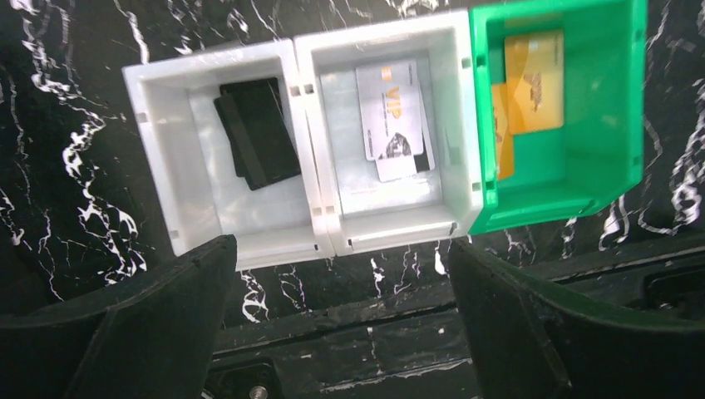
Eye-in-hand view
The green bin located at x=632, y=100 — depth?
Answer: Roughly 0.257 meters from the viewpoint.
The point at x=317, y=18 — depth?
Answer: Roughly 0.313 meters from the viewpoint.
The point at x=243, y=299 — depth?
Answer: Roughly 0.375 meters from the viewpoint.
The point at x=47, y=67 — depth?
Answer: Roughly 0.317 meters from the viewpoint.
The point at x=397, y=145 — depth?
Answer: Roughly 0.337 meters from the viewpoint.
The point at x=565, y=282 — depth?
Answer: Roughly 0.378 meters from the viewpoint.
